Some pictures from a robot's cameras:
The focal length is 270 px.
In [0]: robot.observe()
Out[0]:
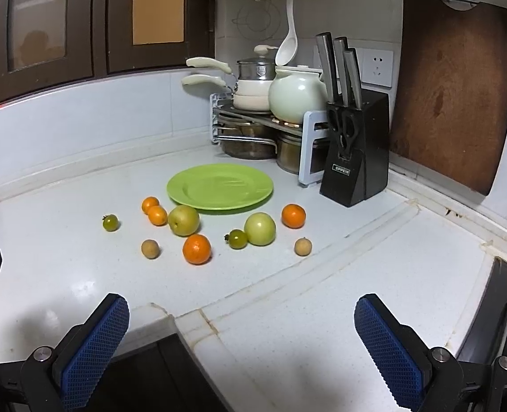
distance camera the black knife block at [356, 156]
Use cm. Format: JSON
{"estimate_cm": 49.4}
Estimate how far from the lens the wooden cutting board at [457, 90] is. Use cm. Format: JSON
{"estimate_cm": 39.6}
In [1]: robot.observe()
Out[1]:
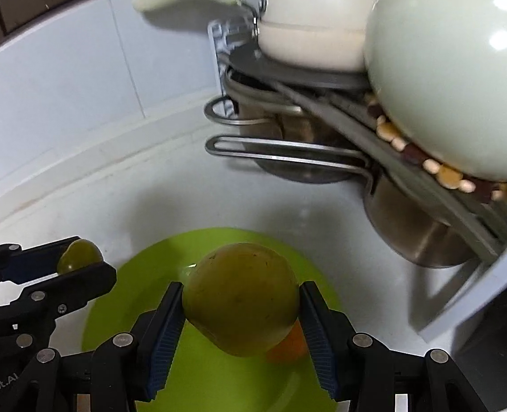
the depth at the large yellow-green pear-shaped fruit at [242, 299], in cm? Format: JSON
{"estimate_cm": 9.1}
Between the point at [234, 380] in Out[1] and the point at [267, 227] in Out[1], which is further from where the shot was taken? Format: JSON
{"estimate": "point at [267, 227] in Out[1]"}
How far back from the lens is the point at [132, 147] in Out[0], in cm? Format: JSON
{"estimate_cm": 71.6}
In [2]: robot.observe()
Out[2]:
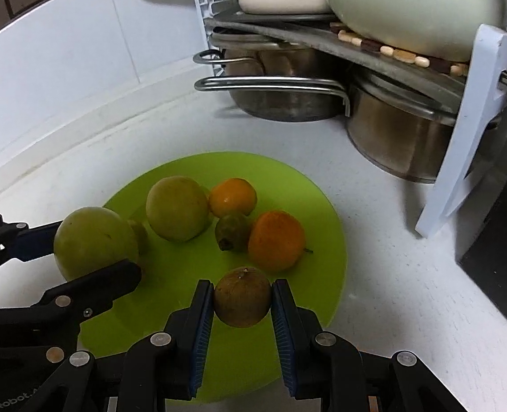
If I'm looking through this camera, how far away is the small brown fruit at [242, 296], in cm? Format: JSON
{"estimate_cm": 10.5}
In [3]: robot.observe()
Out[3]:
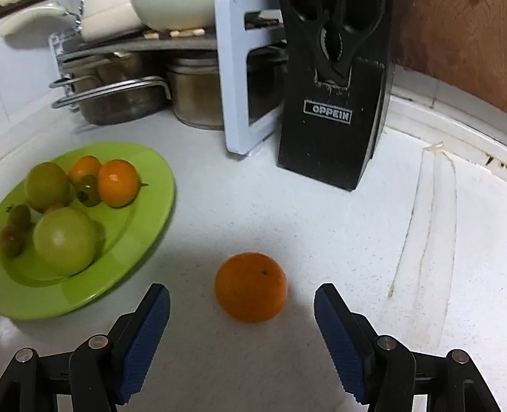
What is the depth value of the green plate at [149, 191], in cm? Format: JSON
{"estimate_cm": 22.3}
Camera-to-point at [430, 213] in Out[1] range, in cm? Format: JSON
{"estimate_cm": 18.4}
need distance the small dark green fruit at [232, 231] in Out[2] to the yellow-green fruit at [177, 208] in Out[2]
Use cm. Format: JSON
{"estimate_cm": 4.3}
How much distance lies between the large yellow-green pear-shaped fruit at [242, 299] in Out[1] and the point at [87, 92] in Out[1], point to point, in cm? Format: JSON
{"estimate_cm": 36.7}
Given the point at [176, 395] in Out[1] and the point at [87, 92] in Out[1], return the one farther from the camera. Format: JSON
{"estimate": "point at [87, 92] in Out[1]"}
